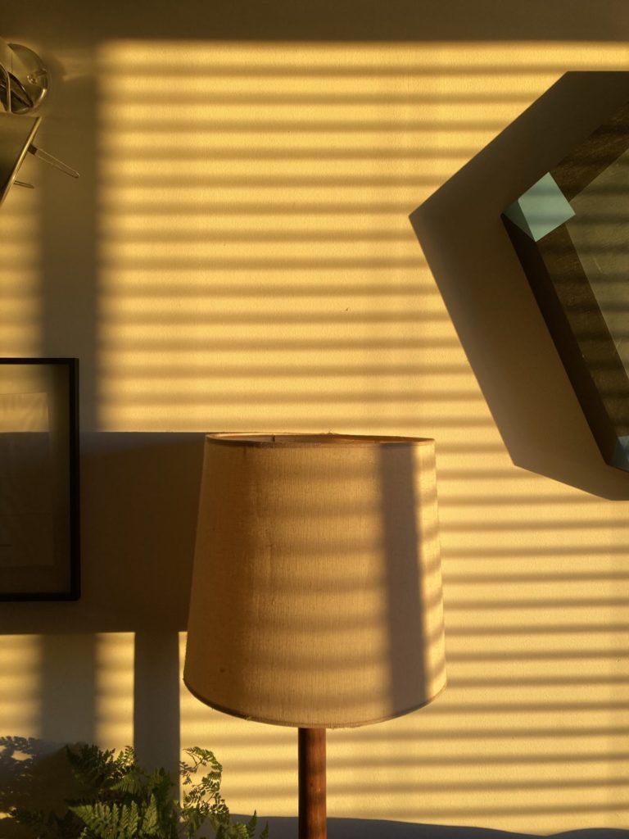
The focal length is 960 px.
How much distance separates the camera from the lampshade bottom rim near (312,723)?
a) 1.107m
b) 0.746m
a
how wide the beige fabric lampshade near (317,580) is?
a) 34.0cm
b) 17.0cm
a
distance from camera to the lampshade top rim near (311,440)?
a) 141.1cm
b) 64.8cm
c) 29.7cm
a
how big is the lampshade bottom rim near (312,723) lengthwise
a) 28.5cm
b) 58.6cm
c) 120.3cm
a
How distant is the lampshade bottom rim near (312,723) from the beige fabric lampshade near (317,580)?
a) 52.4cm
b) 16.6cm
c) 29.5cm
b
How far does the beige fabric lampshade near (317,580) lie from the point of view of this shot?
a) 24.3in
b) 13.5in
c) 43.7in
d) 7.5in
c
